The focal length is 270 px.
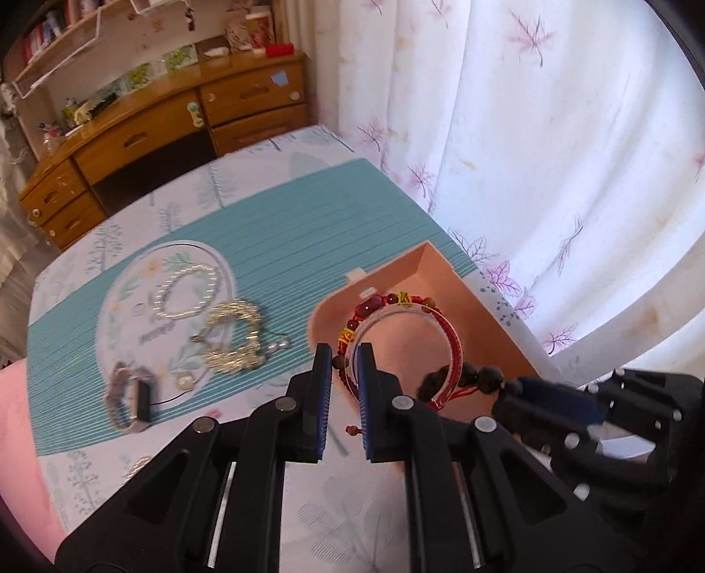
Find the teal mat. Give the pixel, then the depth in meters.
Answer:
[287, 221], 0.310 meters

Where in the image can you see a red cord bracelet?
(371, 306)

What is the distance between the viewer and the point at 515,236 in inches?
13.80

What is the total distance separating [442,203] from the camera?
16.24 inches

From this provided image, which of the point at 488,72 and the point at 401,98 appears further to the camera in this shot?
the point at 401,98

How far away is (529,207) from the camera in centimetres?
29.8

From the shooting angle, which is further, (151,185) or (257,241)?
(151,185)

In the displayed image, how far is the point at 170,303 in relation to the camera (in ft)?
0.818

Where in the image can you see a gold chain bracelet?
(231, 335)

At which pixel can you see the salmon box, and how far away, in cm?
(445, 282), 23.2 cm

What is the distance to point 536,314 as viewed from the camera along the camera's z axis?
30.7 cm

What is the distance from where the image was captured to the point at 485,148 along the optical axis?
11.33 inches

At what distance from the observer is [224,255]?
28.3 cm

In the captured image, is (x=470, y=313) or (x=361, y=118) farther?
(x=361, y=118)

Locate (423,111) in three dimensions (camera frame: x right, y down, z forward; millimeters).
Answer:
(131, -278, 380)

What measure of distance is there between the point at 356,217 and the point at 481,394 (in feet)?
0.763

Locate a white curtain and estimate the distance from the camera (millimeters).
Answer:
(551, 154), 228 millimeters

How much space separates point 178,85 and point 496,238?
3.119ft

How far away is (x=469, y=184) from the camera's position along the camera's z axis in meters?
0.344

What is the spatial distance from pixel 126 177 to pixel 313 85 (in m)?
0.711

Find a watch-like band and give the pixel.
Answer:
(128, 397)

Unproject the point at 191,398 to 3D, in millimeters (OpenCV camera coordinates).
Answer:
(-139, 110, 198)

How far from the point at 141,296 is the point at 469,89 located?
47.4 cm
